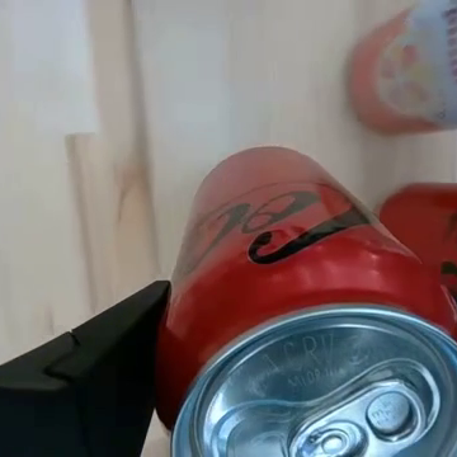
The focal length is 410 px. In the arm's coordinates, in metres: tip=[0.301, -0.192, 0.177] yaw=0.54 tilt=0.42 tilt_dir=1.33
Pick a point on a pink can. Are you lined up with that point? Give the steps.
Pink can: at (448, 64)
Going straight down, the gripper lands at: (303, 300)
Offset right in the picture ≈ 0.078 m
Offset up in the picture ≈ 0.081 m
Picture right, in the arm's axes = (cos(yaw), sin(yaw)) = (cos(0.54), sin(0.54)) = (0.858, 0.514)
Picture up, in the arm's axes = (-sin(yaw), cos(yaw)) = (-0.514, 0.858)
Move = offset right × picture right + offset up × picture up = 0.078 × (0.858, 0.514) + 0.081 × (-0.514, 0.858) = (0.025, 0.110) m
Target = tip + move = (0.301, -0.192) + (0.025, 0.110) = (0.326, -0.082) m
Length of the move = √(0.025² + 0.110²) = 0.113 m
Lined up (within 0.02 m)? 0.113 ≥ 0.02, so no
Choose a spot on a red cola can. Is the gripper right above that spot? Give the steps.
Red cola can: at (283, 255)
Going straight down, the gripper lands at: (303, 300)
Offset right in the picture ≈ -0.018 m
Offset up in the picture ≈ 0.017 m
Picture right, in the arm's axes = (cos(yaw), sin(yaw)) = (cos(0.54), sin(0.54)) = (0.858, 0.514)
Picture up, in the arm's axes = (-sin(yaw), cos(yaw)) = (-0.514, 0.858)
Move = offset right × picture right + offset up × picture up = -0.018 × (0.858, 0.514) + 0.017 × (-0.514, 0.858) = (-0.024, 0.005) m
Target = tip + move = (0.301, -0.192) + (-0.024, 0.005) = (0.277, -0.187) m
Length of the move = √((-0.024)² + 0.005²) = 0.025 m
Lined up (within 0.02 m)? 0.025 ≥ 0.02, so no
